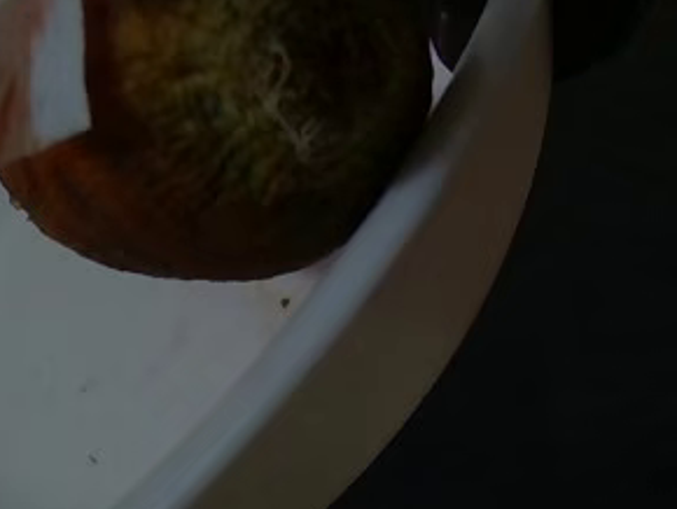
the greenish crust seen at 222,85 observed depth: 2.7 inches
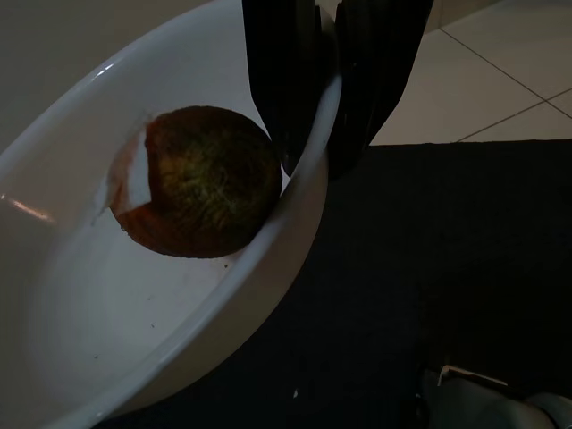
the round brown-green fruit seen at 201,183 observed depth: 2.7 inches
